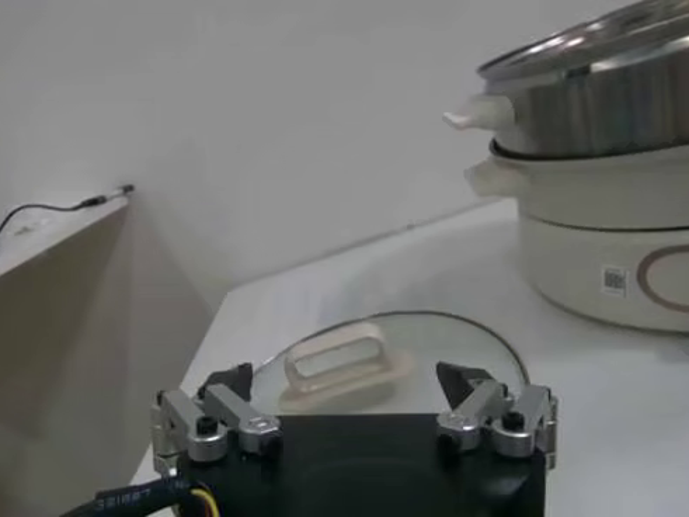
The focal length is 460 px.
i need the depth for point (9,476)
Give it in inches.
37.7 inches.
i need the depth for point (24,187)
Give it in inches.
29.1 inches.
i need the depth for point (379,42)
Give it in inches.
26.1 inches.
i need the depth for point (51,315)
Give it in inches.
32.2 inches.
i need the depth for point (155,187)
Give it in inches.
29.0 inches.
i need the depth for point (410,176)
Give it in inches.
28.8 inches.
